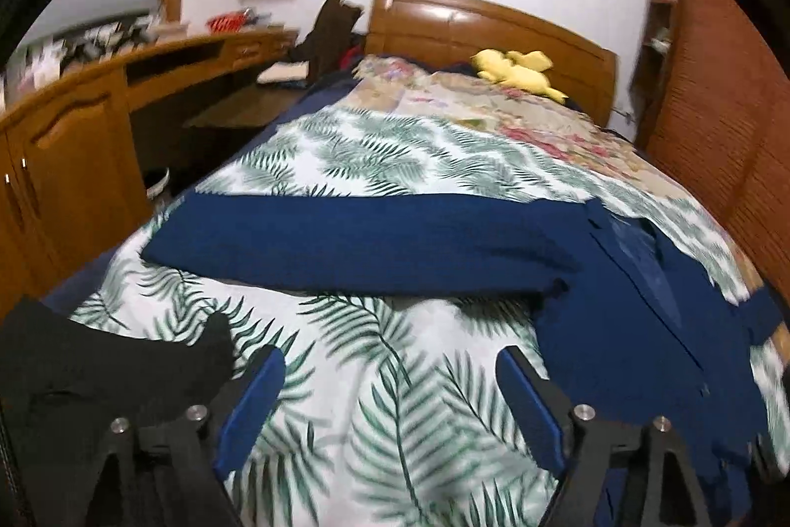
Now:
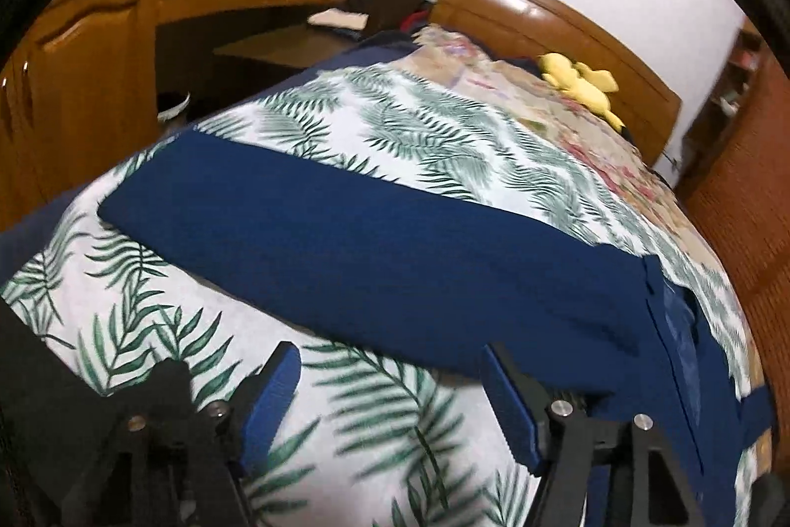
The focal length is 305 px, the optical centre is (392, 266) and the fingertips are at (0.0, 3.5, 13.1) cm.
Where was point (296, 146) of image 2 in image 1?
[272, 188]
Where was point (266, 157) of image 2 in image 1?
[253, 199]
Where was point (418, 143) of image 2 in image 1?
[364, 164]
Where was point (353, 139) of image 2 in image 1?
[313, 174]
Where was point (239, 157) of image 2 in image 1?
[235, 202]
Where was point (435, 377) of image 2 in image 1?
[388, 303]
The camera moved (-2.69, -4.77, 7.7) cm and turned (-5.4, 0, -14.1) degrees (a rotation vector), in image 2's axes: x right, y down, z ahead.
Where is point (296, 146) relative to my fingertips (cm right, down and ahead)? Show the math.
Match in image 1: (272, 188)
Lens distortion: small
With the camera's turn undone = (272, 188) rotated by (5.4, 0, 14.1) degrees = (295, 129)
Parallax in y = 129 - 146 = -17 px
Pixels from centre = 129 - 266 = -137 px
Depth = (focal length * move down - pixels from centre * move ahead) / parallax = (305 * (-4.77) - (-137) * 7.7) / (-17) = (-1454.85 - (-1054.9)) / (-17) = -399.95 / (-17) = 23.5 cm
Right of the camera: about -8.1 cm
Down from the camera: about -10.1 cm
From the fingertips = (right, down, depth) - fingertips = (-8.1, -10.1, 23.5) - (0.0, 3.5, 13.1) = (-8.1, -13.6, 10.4) cm
Would closing now pinch that exact spot? no
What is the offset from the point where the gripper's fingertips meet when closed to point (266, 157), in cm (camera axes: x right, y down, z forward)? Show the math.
Match in image 1: (253, 199)
Lens distortion: large, but it has little effect on this depth
With the camera's turn undone = (253, 199) rotated by (5.4, 0, 14.1) degrees = (273, 135)
Parallax in y = 135 - 157 = -22 px
Pixels from centre = 135 - 266 = -131 px
Depth = (focal length * move down - pixels from centre * move ahead) / parallax = (305 * (-4.77) - (-131) * 7.7) / (-22) = (-1454.85 - (-1008.7)) / (-22) = -446.15 / (-22) = 20.3 cm
Right of the camera: about -9.3 cm
Down from the camera: about -8.1 cm
From the fingertips = (right, down, depth) - fingertips = (-9.3, -8.1, 20.3) - (0.0, 3.5, 13.1) = (-9.3, -11.6, 7.2) cm
Would closing now pinch that exact spot? no
